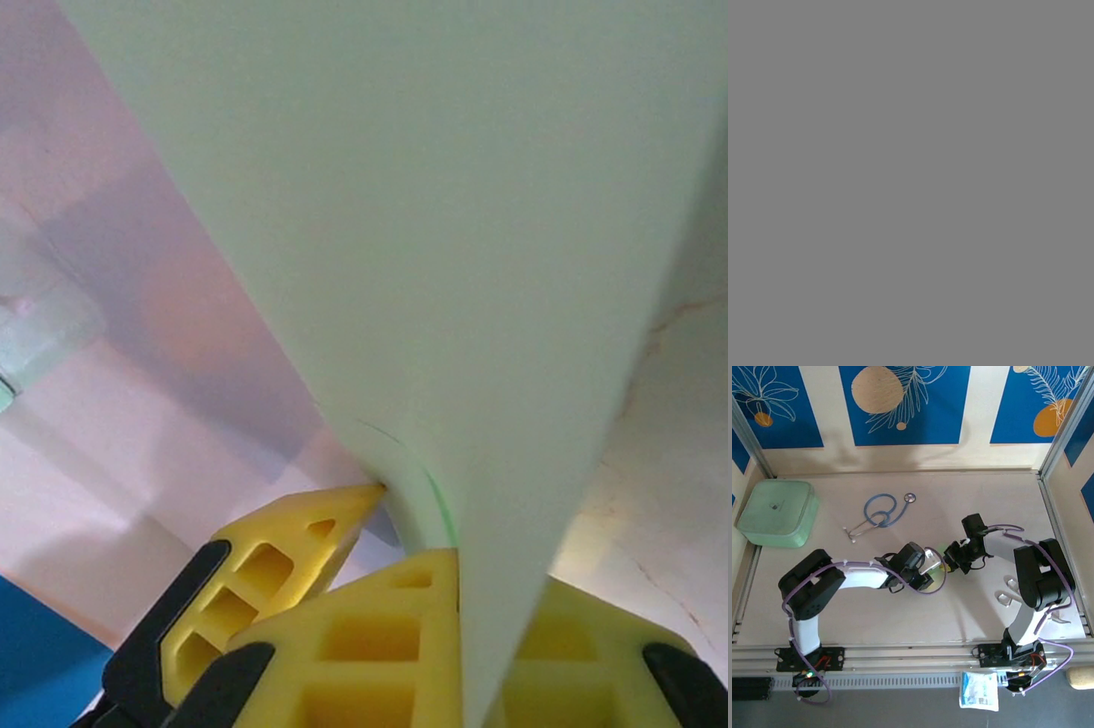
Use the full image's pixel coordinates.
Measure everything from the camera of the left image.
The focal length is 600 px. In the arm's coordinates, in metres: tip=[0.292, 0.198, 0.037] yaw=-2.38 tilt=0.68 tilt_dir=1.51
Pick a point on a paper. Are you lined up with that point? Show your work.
Paper: pixel (423, 228)
Going straight down, the gripper lands at: (531, 457)
Gap right in the picture ≈ -0.019 m
Gap up in the picture ≈ 0.045 m
Picture right, in the arm's axes = (cos(yaw), sin(yaw)) = (cos(-2.38), sin(-2.38)) = (-0.724, -0.690)
Picture up, in the arm's axes = (-sin(yaw), cos(yaw)) = (0.690, -0.724)
Move = gap right × picture right + gap up × picture up = -0.019 × (-0.724, -0.690) + 0.045 × (0.690, -0.724) = (0.045, -0.019) m
Target = tip + move = (0.292, 0.198) + (0.045, -0.019) = (0.337, 0.179) m
Distance to move = √(0.045² + (-0.019)²) = 0.049 m
Lined up (within 0.02 m)? 0.049 ≥ 0.02, so no
